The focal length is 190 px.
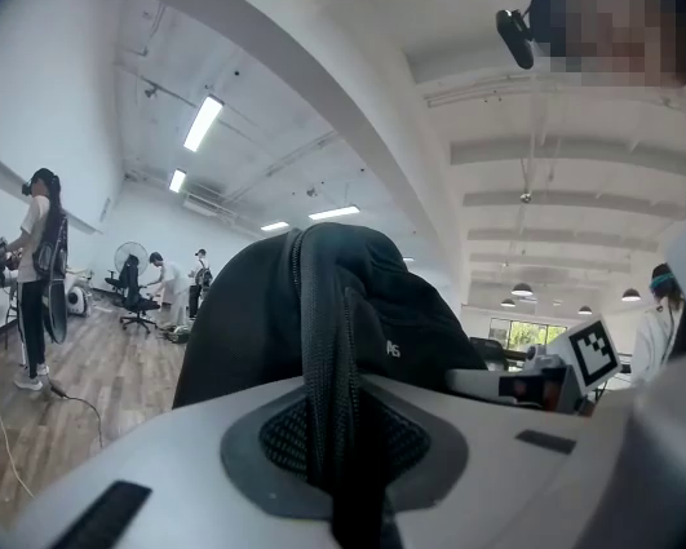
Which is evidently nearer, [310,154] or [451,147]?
[451,147]

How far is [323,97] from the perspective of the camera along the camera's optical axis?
827 mm

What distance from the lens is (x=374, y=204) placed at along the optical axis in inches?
183.04

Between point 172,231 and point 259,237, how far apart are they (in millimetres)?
2700

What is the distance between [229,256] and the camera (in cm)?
564.6

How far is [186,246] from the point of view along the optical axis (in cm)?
463.5

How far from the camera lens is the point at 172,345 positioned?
2262 mm

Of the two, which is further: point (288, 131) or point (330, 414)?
point (288, 131)

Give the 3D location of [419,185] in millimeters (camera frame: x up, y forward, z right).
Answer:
(801, 1613, 684)

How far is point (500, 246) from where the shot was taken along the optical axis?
467.8cm

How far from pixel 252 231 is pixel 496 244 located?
739.6 cm

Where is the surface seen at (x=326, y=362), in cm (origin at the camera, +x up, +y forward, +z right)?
(-4.6, 9.6, -0.9)

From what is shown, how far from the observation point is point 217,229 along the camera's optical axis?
5.309 m

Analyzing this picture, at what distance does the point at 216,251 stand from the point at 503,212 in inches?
302.63

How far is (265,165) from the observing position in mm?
3426

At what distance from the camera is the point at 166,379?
141.0cm

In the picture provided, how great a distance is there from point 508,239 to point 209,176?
7.553 metres

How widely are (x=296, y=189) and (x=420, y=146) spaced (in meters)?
3.455

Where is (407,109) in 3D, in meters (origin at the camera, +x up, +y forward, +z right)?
(1.506, 1.433, 0.593)

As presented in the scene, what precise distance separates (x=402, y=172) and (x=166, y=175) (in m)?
5.732

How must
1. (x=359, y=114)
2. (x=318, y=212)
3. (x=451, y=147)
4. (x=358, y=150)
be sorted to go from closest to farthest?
(x=359, y=114), (x=358, y=150), (x=451, y=147), (x=318, y=212)

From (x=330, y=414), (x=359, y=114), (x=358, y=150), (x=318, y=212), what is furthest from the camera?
(x=318, y=212)

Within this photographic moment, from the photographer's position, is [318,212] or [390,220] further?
[390,220]
